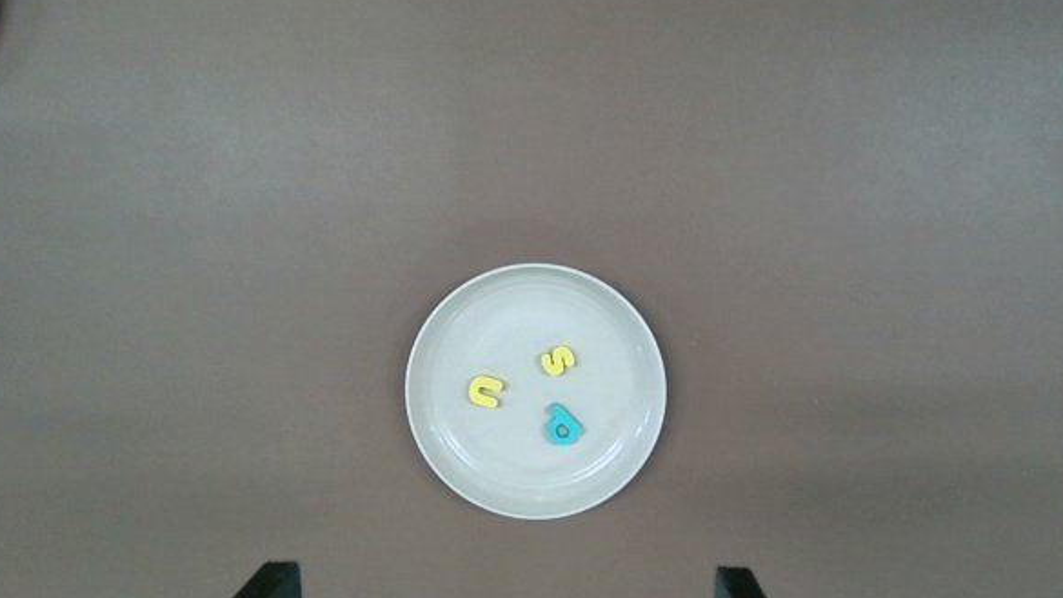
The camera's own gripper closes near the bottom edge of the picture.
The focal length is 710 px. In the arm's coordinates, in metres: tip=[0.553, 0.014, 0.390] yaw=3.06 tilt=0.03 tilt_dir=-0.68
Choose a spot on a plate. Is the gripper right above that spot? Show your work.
Plate: pixel (533, 368)
Where the gripper would land: (555, 355)
Error right in the picture ≈ -0.017 m
Error up in the picture ≈ -0.010 m
Picture right, in the arm's axes = (cos(yaw), sin(yaw)) = (cos(3.06), sin(3.06)) = (-0.997, 0.082)
Picture up, in the arm's axes = (-sin(yaw), cos(yaw)) = (-0.082, -0.997)
Move = error right · picture right + error up · picture up = -0.017 · (-0.997, 0.082) + (-0.010) · (-0.082, -0.997) = (0.018, 0.009) m
New position = tip + move = (0.553, 0.014) + (0.018, 0.009) = (0.571, 0.023) m
Length of the move = √(0.018² + 0.009²) = 0.02012 m
Lined up (within 0.02 m)? 0.02012 ≥ 0.02, so no
